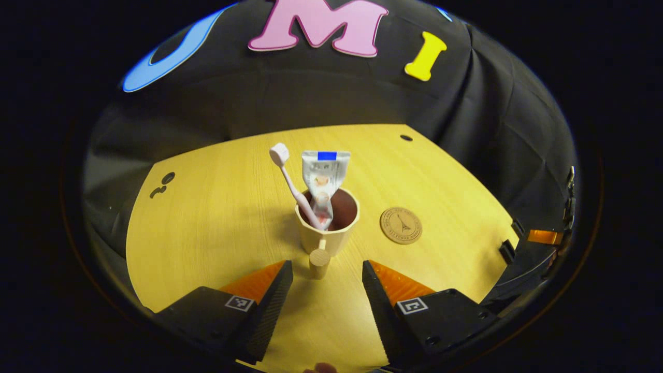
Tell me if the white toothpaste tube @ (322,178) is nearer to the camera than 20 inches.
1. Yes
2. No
1. Yes
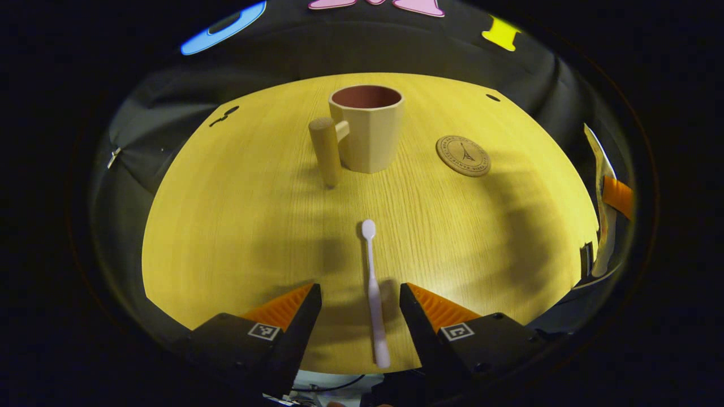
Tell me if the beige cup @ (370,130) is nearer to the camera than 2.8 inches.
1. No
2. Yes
1. No
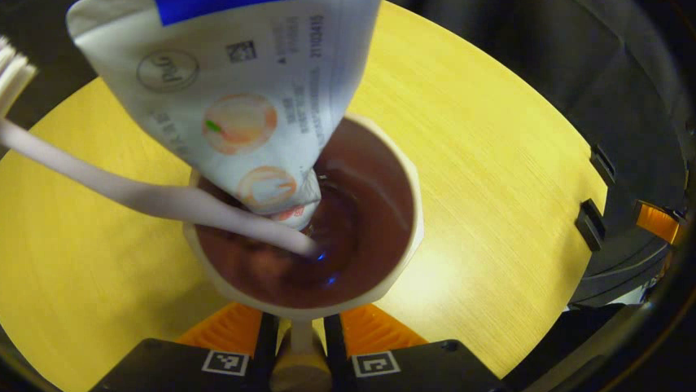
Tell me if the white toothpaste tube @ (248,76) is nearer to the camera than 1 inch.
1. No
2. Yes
1. No
